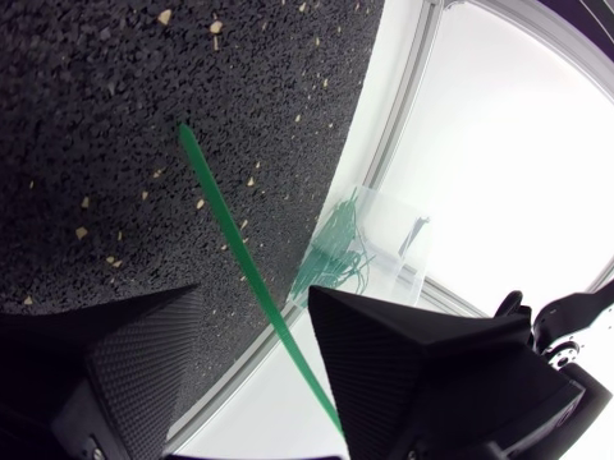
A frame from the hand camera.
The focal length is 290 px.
Pixel (210, 329) has a depth from the camera of 22.6 centimeters.
Along the camera's viewing axis, pixel (426, 143) is 60.9 centimeters out.
Seen from the camera, of pixel (360, 244) and pixel (15, 262) the further one is pixel (360, 244).
